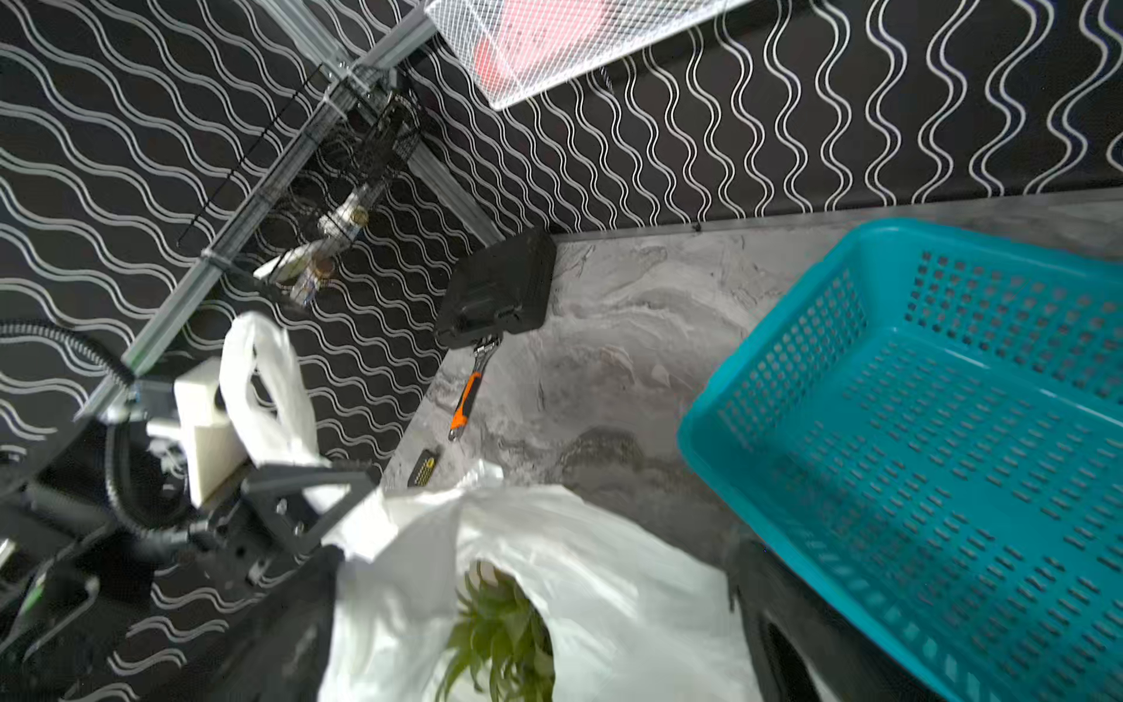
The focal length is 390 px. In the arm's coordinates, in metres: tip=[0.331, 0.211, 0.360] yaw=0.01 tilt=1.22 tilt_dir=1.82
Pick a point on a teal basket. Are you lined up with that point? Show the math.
Teal basket: pixel (942, 457)
Where the gripper would land if lowered vertically: (773, 657)
Gap right in the picture ≈ 0.169 m
Gap up in the picture ≈ 0.121 m
Picture right, in the arm's axes = (cos(yaw), sin(yaw)) = (cos(0.01), sin(0.01)) = (1.000, 0.010)
Picture up, in the arm's axes = (-sin(yaw), cos(yaw)) = (-0.010, 1.000)
Move = gap right · picture right + gap up · picture up = 0.169 · (1.000, 0.010) + 0.121 · (-0.010, 1.000) = (0.168, 0.123) m
New position = tip + move = (0.331, 0.211) + (0.168, 0.123) = (0.499, 0.334) m
Length of the move = √(0.168² + 0.123²) = 0.208 m
Lined up (within 0.02 m)? 0.208 ≥ 0.02, so no
